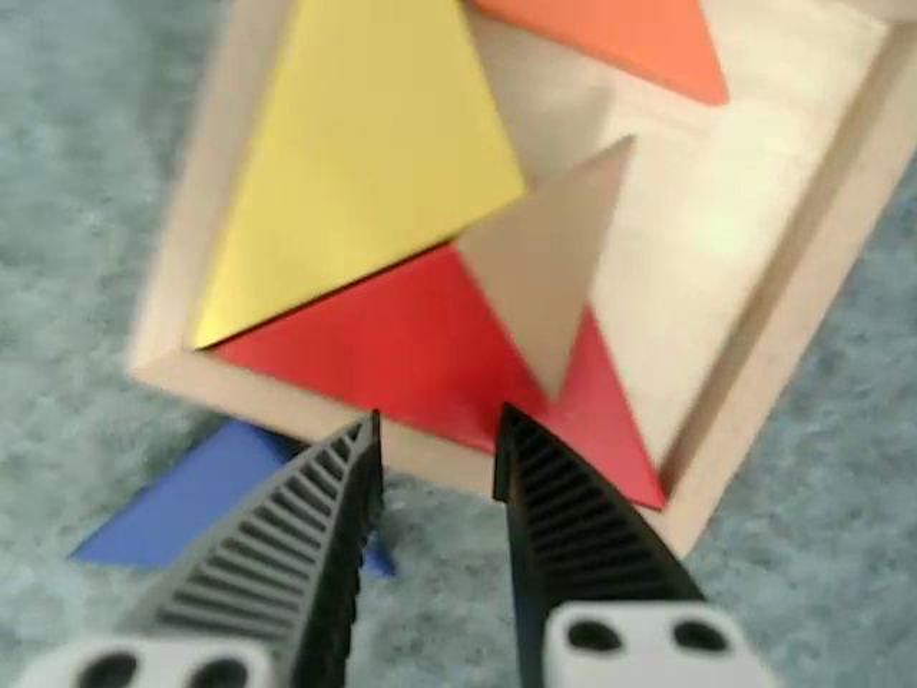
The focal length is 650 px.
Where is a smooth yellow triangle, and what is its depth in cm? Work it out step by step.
Position in the image: (374, 159)
Endpoints: (276, 63), (369, 274)
Apparent size = √((369 − 276)² + (274 − 63)²) = 231 px
Actual size ≈ 3.6 cm
Distance from the camera = focal length × actual size / apparent size = 650 × 3.6 / 231 = 10.1 cm
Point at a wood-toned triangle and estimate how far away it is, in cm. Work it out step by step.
Position in the image: (552, 258)
Endpoints: (469, 230), (595, 268)
Apparent size = √((595 − 469)² + (268 − 230)²) = 132 px
Actual size ≈ 2.2 cm
Distance from the camera = focal length × actual size / apparent size = 650 × 2.2 / 132 = 10.8 cm
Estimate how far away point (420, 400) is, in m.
0.12
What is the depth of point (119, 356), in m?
0.12
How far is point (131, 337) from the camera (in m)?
0.12
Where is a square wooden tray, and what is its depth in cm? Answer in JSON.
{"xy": [803, 330], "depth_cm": 11.3}
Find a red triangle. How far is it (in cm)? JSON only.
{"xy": [417, 346], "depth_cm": 11.6}
